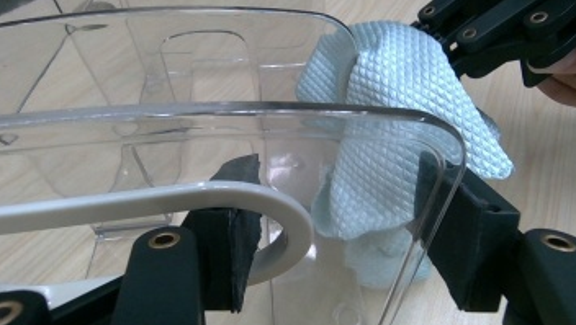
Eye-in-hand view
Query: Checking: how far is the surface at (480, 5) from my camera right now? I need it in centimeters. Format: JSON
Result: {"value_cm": 14.7}
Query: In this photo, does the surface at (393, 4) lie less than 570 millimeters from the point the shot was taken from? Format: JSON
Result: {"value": true}
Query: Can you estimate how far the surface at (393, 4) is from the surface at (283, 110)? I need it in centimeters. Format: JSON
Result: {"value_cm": 39.4}
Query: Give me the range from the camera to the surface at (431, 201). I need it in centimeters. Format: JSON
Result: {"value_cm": 7.7}
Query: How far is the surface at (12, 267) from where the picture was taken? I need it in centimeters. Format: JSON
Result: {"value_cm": 20.3}
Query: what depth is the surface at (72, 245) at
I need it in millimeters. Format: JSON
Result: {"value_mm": 210}
